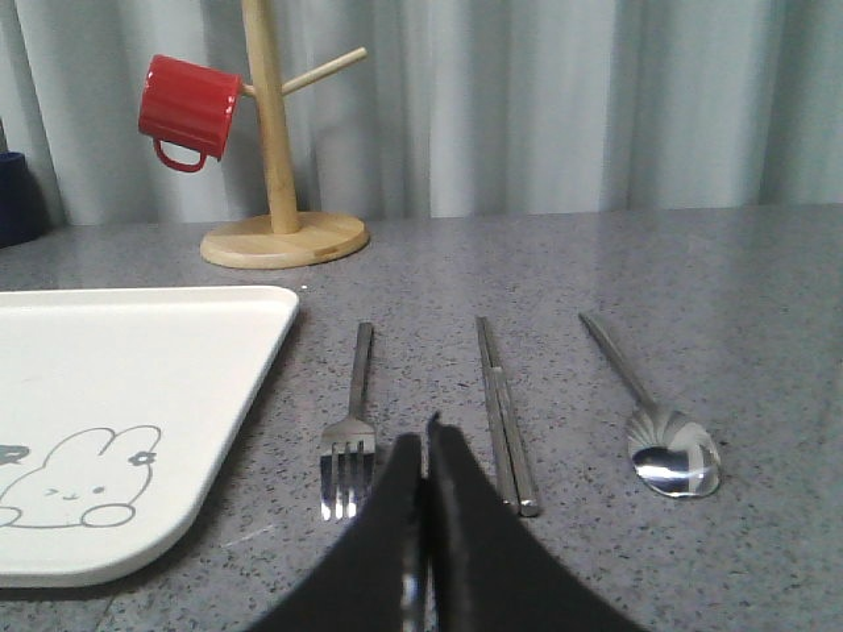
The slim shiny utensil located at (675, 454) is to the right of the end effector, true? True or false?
True.

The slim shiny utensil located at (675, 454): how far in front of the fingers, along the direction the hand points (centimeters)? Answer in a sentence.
I'd say 13.5 cm.

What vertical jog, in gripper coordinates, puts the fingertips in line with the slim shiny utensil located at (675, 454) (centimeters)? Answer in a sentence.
Shift 8.5 cm down.

